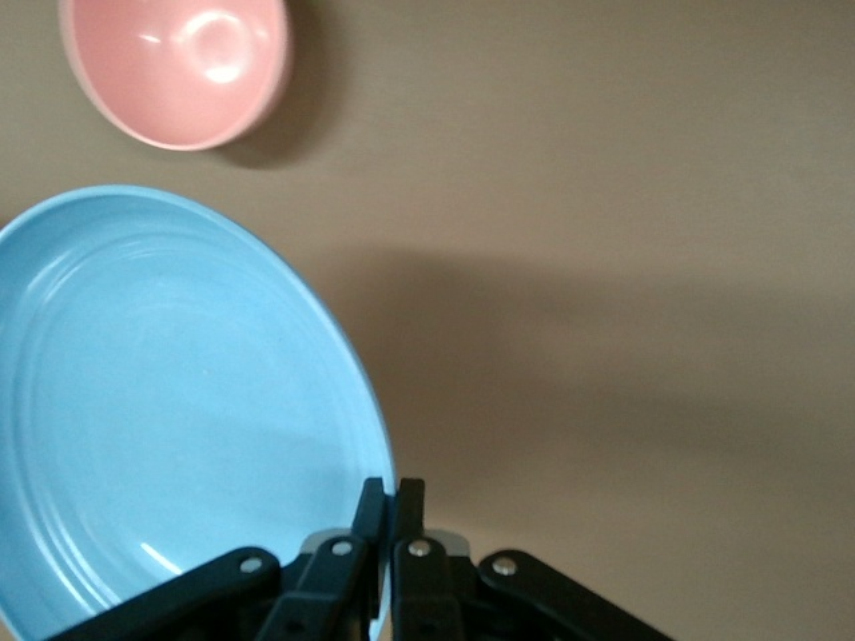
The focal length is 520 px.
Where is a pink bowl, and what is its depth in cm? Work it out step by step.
Location: (185, 74)
Edges: (76, 75), (289, 75)
Apparent span = 289 - 76 = 213 px
True span ~ 13.3 cm
Depth = focal length * true span / apparent span = 520 * 13.3 / 213 = 32.5 cm
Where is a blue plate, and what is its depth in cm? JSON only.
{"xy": [191, 419], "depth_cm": 18.4}
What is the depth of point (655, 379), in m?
0.367
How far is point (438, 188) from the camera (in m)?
0.353
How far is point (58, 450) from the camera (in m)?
0.192
